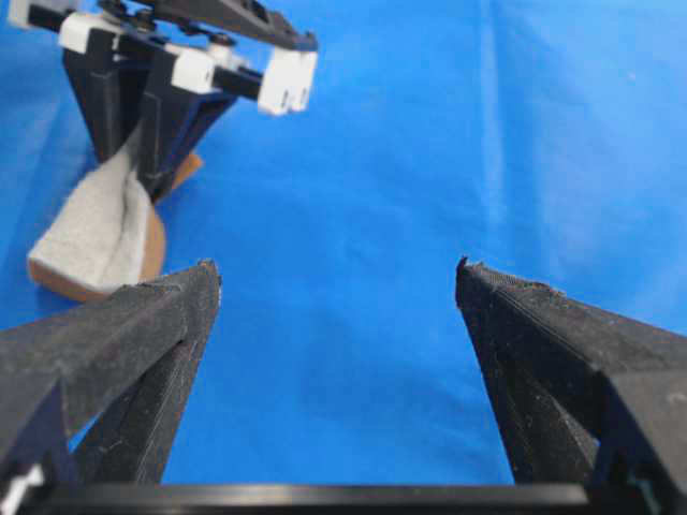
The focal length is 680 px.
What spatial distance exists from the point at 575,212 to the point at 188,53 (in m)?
0.22

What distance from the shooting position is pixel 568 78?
432mm

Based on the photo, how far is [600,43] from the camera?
45.2cm

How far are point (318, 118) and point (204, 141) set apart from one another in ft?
0.22

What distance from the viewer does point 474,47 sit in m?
0.44

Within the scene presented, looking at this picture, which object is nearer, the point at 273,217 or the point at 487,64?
the point at 273,217

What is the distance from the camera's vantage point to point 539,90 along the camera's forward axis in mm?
425

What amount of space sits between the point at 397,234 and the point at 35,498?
0.29 metres

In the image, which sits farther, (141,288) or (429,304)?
(429,304)

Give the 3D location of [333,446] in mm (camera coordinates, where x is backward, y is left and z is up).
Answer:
(-303, -1, -86)

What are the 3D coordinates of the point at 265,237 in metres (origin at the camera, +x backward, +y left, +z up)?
(-0.359, 0.035, 0.008)

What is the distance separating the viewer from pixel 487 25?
0.46 meters

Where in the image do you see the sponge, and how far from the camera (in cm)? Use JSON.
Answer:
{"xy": [102, 231], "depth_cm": 31.3}

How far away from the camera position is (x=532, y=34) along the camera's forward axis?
1.485 feet

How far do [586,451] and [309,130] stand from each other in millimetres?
302

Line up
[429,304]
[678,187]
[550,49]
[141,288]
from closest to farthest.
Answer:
1. [141,288]
2. [429,304]
3. [678,187]
4. [550,49]

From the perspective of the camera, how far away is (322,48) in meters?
0.44

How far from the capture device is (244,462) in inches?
11.72
